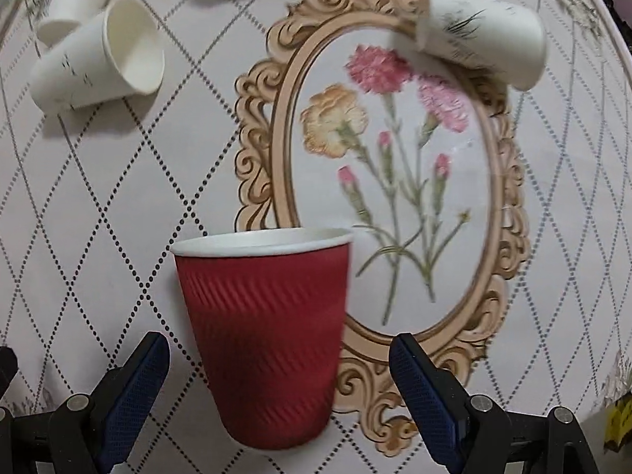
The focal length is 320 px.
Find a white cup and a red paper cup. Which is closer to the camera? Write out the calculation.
White cup: pixel (475, 32), depth ≈ 13.9 cm
Red paper cup: pixel (264, 297), depth ≈ 11.7 cm
Compare the depths: 11.7 < 13.9
Closer to the camera: red paper cup
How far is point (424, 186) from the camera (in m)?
0.189
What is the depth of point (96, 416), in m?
0.063
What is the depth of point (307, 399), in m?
0.134
